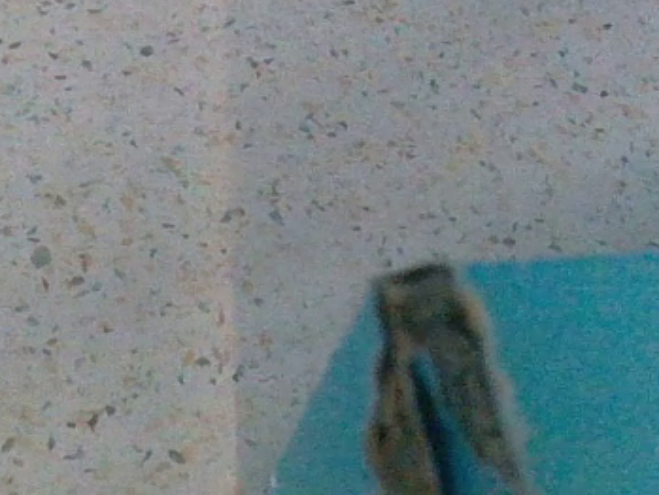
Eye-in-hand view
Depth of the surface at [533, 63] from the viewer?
21.8 cm

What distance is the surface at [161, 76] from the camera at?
19.1 cm

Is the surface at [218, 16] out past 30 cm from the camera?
No

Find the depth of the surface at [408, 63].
20.9 cm

